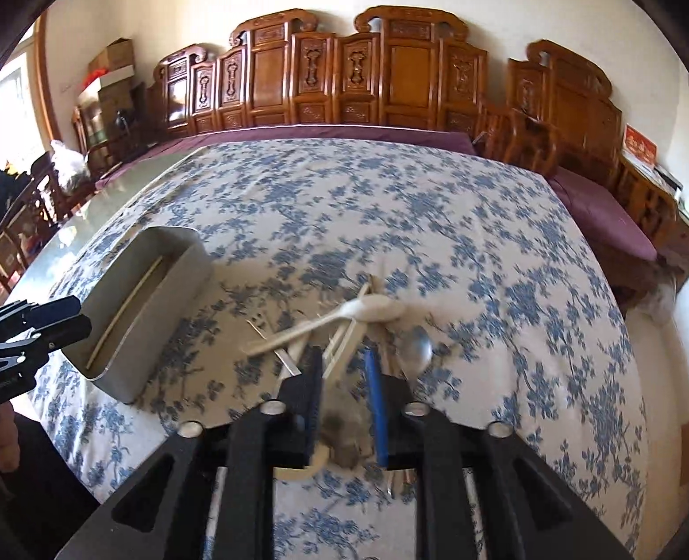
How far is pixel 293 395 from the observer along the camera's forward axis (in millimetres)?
85

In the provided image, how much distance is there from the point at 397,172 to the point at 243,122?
122.8 centimetres

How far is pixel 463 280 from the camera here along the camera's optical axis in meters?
0.290

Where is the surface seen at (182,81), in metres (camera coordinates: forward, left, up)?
(1.168, 1.039, 1.290)

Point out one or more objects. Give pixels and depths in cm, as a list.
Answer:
- white spoon (368, 308): 23.6 cm
- metal spoon (416, 349): 22.0 cm
- blue-and-white floral cloth (390, 203): 40.3 cm

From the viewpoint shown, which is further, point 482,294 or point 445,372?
point 482,294

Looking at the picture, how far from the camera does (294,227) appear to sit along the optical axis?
365mm

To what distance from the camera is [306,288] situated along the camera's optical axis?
0.289m

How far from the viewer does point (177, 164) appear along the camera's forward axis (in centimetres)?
62.2

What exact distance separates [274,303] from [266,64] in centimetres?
143.9

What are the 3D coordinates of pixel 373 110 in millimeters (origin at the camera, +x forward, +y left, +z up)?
(1089, -135, 792)

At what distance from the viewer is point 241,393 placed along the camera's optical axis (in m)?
0.208

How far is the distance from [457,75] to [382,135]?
498mm

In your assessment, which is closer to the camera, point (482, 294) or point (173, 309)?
point (173, 309)

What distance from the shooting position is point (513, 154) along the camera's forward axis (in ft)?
1.952

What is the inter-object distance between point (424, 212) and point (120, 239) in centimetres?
54.2

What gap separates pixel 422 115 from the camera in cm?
104.6

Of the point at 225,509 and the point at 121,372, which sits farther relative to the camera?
the point at 121,372
